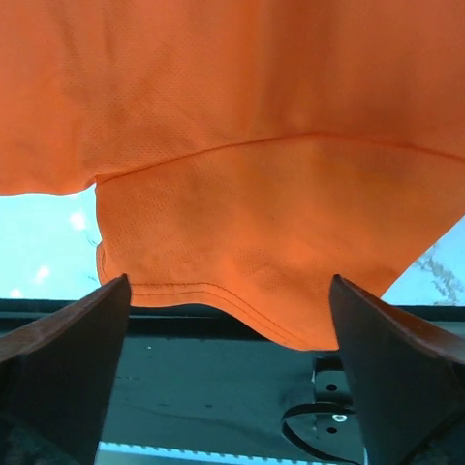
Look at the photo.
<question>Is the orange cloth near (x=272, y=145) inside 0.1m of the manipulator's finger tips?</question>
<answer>Yes.</answer>
